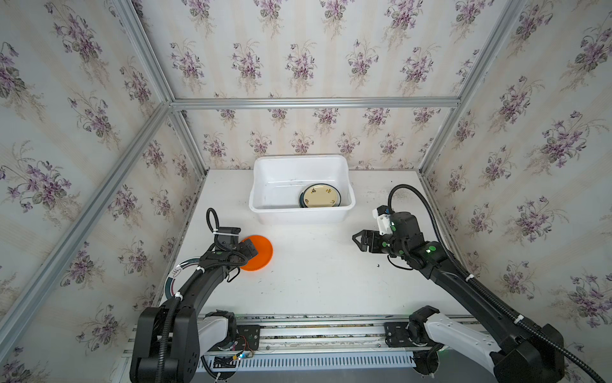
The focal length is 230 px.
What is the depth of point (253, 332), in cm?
74.8
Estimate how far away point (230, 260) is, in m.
0.63
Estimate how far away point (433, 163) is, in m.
1.23
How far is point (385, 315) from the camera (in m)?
0.80
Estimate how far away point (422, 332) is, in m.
0.65
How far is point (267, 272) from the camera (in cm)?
88.8
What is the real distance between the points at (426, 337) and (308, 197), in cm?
65.3
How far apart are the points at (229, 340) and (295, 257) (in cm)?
35.1
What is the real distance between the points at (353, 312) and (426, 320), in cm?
24.0
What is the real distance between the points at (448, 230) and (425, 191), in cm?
22.4
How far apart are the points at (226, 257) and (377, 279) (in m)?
0.57
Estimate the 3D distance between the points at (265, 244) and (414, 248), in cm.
57.6
